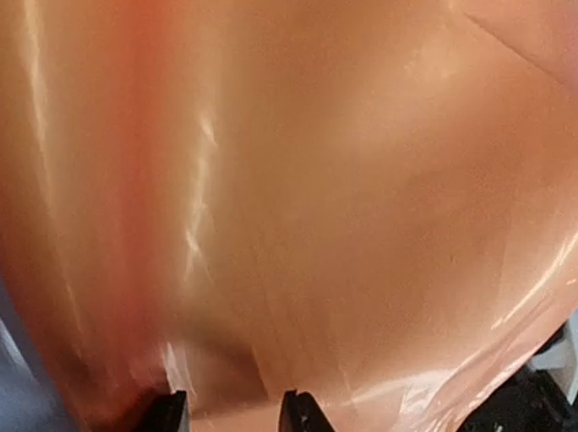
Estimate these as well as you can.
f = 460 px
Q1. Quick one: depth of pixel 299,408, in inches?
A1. Approx. 3.4 in.

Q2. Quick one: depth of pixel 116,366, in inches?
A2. Approx. 3.2 in.

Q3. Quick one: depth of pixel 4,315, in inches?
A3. Approx. 2.4 in.

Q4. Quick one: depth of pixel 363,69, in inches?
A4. Approx. 3.4 in.

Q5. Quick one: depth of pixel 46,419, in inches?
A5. Approx. 2.8 in.

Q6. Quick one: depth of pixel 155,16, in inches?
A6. Approx. 2.5 in.

